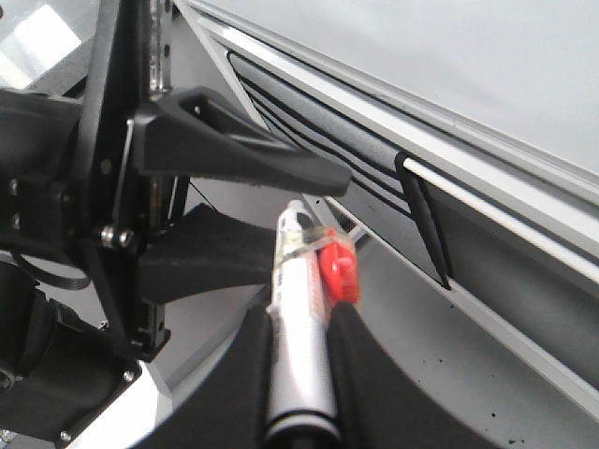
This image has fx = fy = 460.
- The spot at (195, 336) is how far from the spot at (302, 287)? In meters, please. Round it. Return JSON.
- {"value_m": 1.15}
- how far away is the spot at (116, 341) from the spot at (576, 431)
In meters, please. Round it. Return JSON.
- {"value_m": 0.92}
- Depth reading at the spot at (302, 287)? In meters, please. Round it. Return JSON.
- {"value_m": 0.12}
- Estimate the real-world distance between the spot at (450, 321) and the spot at (504, 106). In meters, please. Round it. Return JSON.
- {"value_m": 0.88}
- What's the range from the camera to the spot at (195, 336)? In meters, please. Round it. Return JSON.
- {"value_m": 1.19}
- The spot at (504, 106) further away than the spot at (116, 341)? Return JSON.
- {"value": true}
